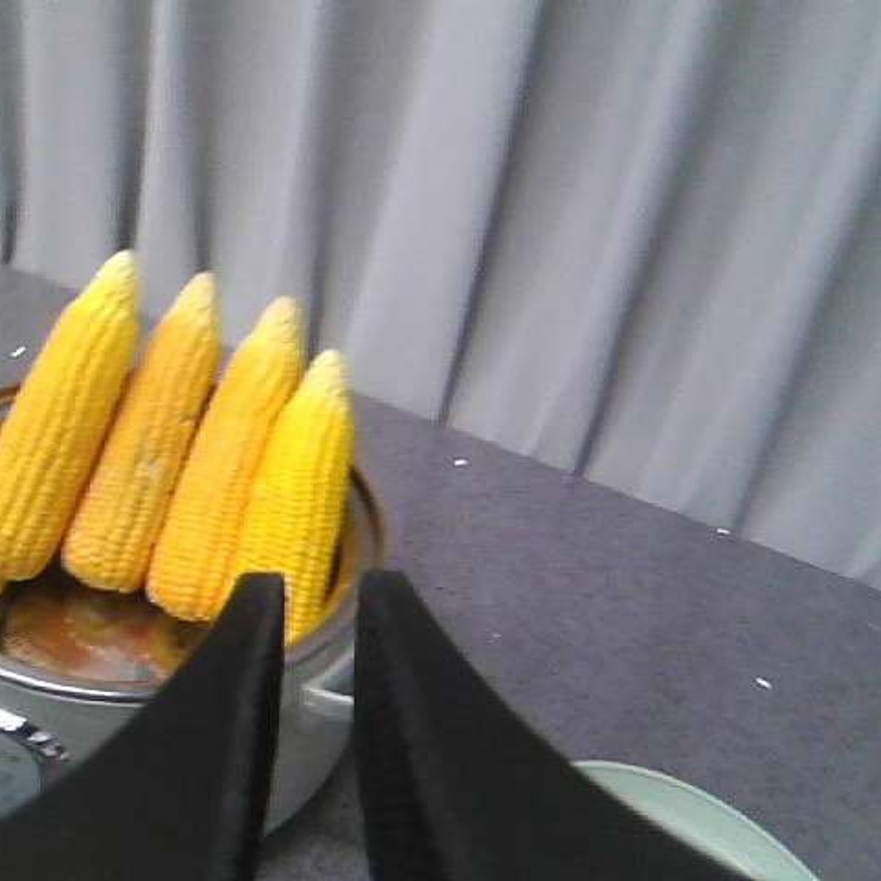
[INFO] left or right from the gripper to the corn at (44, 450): Left
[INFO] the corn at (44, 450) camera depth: 45 centimetres
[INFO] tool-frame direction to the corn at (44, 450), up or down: Down
